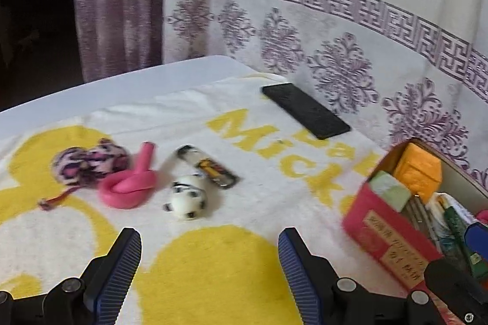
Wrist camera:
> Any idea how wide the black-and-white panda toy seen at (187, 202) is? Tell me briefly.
Close to 37 millimeters.
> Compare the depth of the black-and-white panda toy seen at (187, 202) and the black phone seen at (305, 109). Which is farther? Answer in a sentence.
The black phone is more distant.
